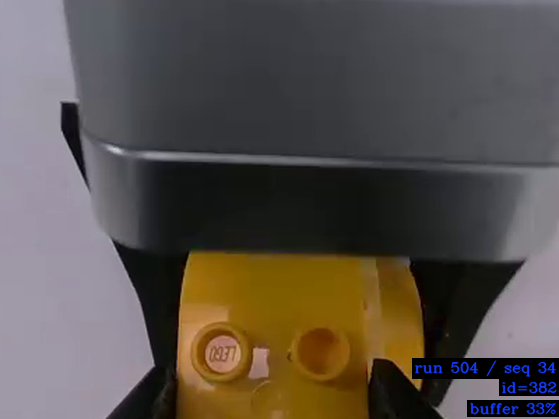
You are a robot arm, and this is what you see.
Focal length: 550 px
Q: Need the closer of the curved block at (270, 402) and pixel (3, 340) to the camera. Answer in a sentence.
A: Of the curved block at (270, 402) and pixel (3, 340), the camera is closer to the curved block at (270, 402).
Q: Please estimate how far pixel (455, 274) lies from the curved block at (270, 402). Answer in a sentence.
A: As the crow flies, pixel (455, 274) to the curved block at (270, 402) is 2 inches.
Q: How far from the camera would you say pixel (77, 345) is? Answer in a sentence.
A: Looking through the camera, pixel (77, 345) is about 6 inches away.
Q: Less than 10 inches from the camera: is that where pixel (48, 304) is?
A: Yes.
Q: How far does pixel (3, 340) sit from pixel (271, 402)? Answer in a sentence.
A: The 3D distance between pixel (271, 402) and pixel (3, 340) comes to 4 inches.
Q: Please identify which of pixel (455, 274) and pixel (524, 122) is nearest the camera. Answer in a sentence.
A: Checking pixel (455, 274) against pixel (524, 122), the one with less depth is pixel (524, 122).
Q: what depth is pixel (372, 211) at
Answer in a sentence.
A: Pixel (372, 211) lies at roughly 2 inches from the camera.
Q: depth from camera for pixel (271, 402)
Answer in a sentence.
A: In camera coordinates, pixel (271, 402) has a depth of 3 inches.
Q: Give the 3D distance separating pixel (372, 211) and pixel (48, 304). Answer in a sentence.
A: The estimated distance from pixel (48, 304) to pixel (372, 211) is 6 inches.
